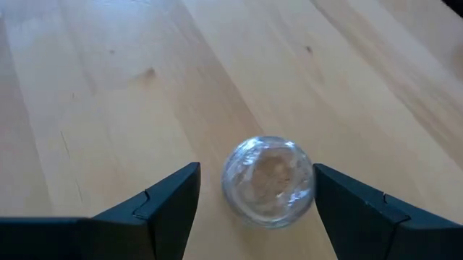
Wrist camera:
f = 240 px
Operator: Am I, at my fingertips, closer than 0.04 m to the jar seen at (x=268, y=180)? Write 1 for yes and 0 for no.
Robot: 1
